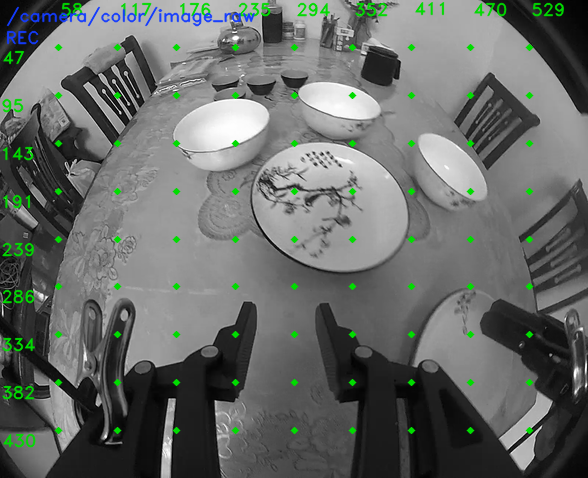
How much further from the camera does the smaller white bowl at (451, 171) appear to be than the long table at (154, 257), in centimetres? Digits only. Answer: 3.8
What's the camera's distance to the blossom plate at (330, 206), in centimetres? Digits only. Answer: 25.3
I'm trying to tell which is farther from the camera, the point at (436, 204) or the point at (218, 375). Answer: point at (436, 204)
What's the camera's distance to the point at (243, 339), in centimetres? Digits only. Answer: 8.9
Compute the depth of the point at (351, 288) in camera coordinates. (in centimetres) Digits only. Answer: 22.3
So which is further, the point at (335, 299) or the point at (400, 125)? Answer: point at (400, 125)
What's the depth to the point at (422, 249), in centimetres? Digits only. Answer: 24.4
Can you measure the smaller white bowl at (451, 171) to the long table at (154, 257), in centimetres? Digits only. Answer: 44.3
